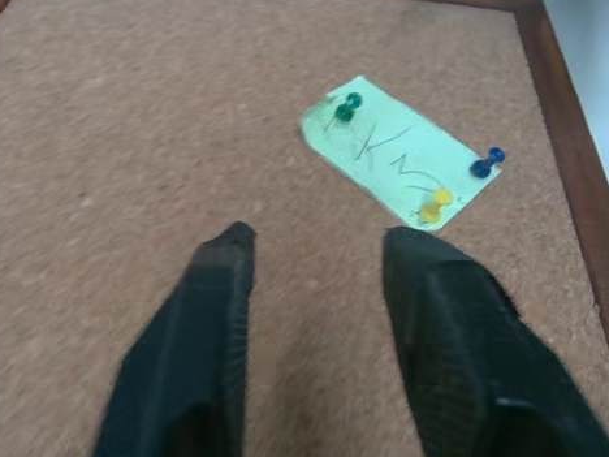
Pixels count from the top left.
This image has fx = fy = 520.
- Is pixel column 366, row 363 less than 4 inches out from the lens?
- no
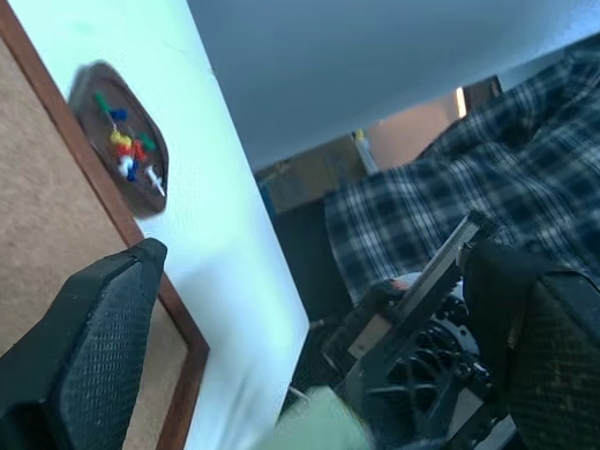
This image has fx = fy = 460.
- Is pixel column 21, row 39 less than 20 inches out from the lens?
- yes
